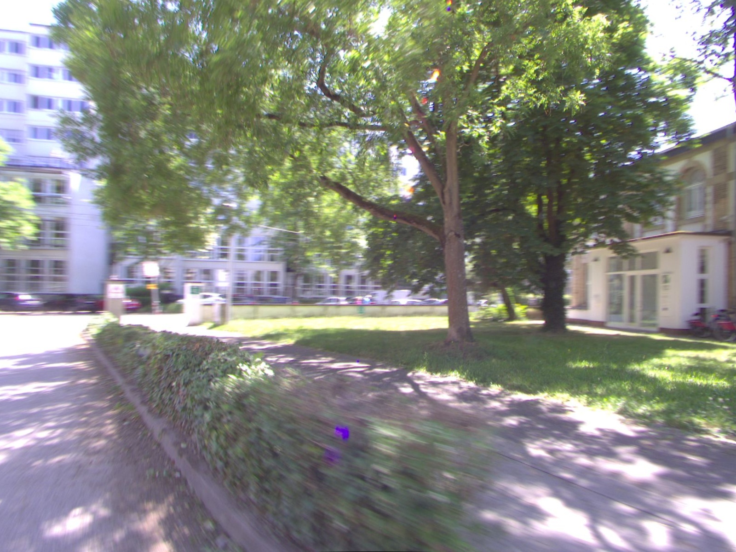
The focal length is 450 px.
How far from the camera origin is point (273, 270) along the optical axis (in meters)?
51.6

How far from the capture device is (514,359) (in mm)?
9368

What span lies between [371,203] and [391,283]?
4789mm

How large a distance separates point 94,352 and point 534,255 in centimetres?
1220

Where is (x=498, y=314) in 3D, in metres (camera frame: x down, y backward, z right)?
(2.09, -25.05, 7.26)

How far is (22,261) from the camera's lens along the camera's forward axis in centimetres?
3957

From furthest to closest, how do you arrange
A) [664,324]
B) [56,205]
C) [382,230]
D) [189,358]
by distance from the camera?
[56,205] → [664,324] → [382,230] → [189,358]

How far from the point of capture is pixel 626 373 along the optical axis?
24.1ft

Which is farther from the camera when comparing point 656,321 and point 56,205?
point 56,205

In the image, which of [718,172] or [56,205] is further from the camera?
[56,205]

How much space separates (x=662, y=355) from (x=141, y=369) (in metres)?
9.85

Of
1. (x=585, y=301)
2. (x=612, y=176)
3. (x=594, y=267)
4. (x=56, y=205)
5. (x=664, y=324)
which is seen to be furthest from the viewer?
(x=56, y=205)

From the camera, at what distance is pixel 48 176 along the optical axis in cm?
4015

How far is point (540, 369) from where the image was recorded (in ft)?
25.5

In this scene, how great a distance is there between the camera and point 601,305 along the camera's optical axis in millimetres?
21504

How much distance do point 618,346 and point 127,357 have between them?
36.2ft

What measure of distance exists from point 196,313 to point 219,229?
5651 millimetres

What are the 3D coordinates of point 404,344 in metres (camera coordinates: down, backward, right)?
(1.56, -10.57, 0.86)

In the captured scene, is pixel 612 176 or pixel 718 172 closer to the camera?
pixel 612 176

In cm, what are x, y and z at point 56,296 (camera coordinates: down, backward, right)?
(165, -3883, -2663)

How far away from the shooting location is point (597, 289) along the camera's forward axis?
21.8 metres

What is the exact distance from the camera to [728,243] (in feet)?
56.3

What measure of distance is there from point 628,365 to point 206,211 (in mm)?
12519
